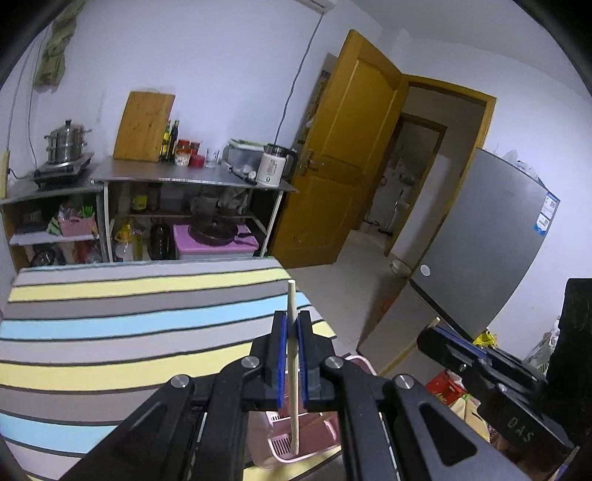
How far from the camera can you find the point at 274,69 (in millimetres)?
1167

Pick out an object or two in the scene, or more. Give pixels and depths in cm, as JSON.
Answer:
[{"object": "pale wooden chopstick", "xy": [294, 418], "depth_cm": 12.6}, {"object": "pink utensil holder", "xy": [322, 427], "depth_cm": 20.2}, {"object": "yellow door", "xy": [348, 155], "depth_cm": 152.7}, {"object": "striped tablecloth", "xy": [111, 333], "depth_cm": 28.7}, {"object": "grey fridge", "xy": [488, 252], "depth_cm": 71.2}]

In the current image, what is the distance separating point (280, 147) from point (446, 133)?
2368 mm

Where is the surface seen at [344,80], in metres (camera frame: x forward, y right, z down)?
(1.106, 0.330, -1.147)

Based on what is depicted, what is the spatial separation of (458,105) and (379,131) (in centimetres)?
167.8

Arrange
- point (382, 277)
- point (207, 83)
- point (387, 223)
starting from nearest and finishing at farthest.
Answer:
point (207, 83) → point (382, 277) → point (387, 223)

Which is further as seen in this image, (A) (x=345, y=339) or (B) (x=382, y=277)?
(B) (x=382, y=277)

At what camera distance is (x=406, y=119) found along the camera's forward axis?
2514mm

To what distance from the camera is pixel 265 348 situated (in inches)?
3.35

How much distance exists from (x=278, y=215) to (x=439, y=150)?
2.280 metres

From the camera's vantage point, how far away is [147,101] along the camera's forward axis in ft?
2.919

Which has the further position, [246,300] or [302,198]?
[302,198]

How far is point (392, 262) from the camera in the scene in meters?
2.834

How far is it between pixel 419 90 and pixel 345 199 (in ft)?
7.662

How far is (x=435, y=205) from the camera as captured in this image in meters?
2.372

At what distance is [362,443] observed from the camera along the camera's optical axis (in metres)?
0.040

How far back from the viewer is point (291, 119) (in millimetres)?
1491

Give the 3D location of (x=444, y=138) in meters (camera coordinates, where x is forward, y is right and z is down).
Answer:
(2.078, 1.885, -1.490)
